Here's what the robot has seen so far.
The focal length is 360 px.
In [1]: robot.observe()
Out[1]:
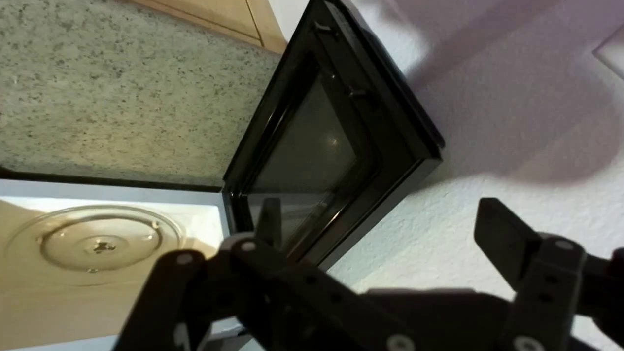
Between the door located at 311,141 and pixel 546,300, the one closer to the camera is pixel 546,300.
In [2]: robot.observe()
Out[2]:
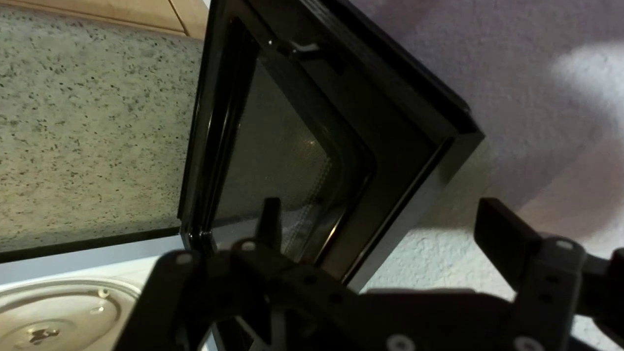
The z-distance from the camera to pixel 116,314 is 552 millimeters.
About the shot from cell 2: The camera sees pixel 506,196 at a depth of 207 millimeters.
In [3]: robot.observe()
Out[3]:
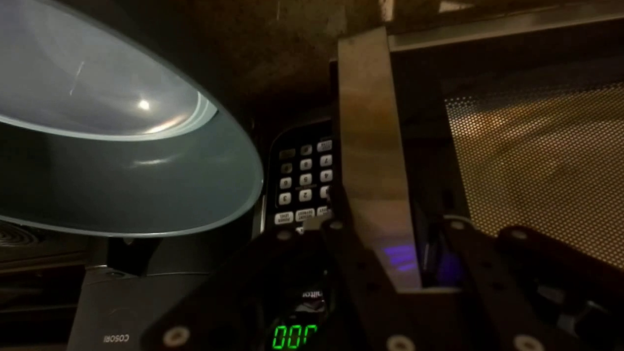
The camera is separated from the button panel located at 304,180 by 308 millimeters.
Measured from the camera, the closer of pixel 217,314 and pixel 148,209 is pixel 217,314.
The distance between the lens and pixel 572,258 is 108 millimeters.
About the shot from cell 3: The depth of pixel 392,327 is 73 millimeters.
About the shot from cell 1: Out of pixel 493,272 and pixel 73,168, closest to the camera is pixel 493,272.
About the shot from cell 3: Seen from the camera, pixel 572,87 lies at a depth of 298 millimeters.
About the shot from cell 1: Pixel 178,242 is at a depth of 722 millimeters.
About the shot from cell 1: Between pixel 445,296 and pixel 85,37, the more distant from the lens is pixel 85,37.
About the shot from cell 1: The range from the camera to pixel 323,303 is 83 millimeters.
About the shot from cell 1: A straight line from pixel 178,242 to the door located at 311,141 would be 410 millimeters long.
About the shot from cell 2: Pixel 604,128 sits 172 millimeters from the camera.
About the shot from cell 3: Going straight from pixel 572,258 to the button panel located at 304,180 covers 218 millimeters.
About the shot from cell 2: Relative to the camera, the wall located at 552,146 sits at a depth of 189 millimeters.
